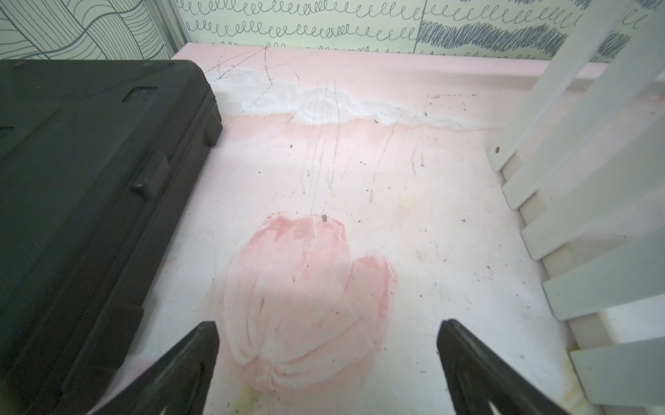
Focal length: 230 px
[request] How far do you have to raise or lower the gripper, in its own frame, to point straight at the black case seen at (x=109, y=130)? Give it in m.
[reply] up 0.060 m
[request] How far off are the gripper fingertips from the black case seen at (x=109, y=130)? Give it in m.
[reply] 0.173 m
